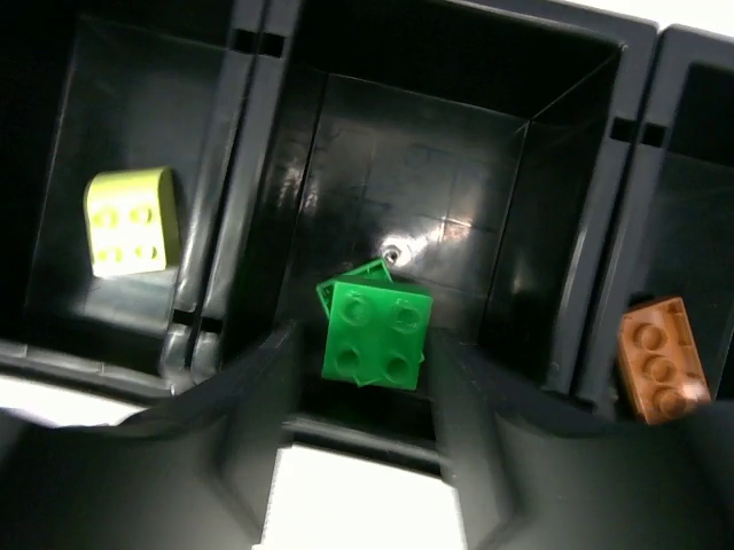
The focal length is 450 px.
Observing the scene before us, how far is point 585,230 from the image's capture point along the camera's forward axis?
0.14m

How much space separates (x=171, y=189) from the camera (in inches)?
8.20

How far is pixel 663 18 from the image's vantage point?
0.21 metres

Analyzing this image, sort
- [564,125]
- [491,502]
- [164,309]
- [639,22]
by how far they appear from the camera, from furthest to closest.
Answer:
[164,309], [564,125], [639,22], [491,502]

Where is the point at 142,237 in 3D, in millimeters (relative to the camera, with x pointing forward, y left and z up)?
(196, 96, 15)

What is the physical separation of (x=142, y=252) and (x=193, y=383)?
0.08 meters

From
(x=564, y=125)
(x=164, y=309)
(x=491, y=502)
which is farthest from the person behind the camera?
(x=164, y=309)

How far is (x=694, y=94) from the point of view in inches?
6.12

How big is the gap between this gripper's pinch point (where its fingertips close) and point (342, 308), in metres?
0.01

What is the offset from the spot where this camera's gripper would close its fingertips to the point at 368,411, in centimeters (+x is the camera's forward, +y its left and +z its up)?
(4.4, -0.2, -3.8)

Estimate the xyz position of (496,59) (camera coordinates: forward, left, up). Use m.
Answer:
(0.164, -0.049, 0.078)

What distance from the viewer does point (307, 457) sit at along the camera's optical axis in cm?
22.3

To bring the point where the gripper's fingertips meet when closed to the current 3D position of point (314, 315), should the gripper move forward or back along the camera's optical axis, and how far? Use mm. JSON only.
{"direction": "forward", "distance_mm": 69}

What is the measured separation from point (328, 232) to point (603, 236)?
0.388 feet

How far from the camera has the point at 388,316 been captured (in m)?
0.15

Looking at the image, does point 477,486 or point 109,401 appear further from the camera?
point 109,401

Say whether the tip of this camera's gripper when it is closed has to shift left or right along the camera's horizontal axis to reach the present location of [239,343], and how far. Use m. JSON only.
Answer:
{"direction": "left", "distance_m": 0.043}

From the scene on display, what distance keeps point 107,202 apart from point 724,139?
26.3 centimetres

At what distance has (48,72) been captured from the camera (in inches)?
7.93

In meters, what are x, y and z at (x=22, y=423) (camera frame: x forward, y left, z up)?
(0.036, 0.027, -0.012)

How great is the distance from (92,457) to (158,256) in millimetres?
168

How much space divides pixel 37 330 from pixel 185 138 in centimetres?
11.1

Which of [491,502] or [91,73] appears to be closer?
[491,502]

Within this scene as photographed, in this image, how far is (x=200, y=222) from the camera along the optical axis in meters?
0.14

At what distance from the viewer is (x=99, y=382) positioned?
0.18 m

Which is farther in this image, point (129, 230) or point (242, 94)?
point (129, 230)

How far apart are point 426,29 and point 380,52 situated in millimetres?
29
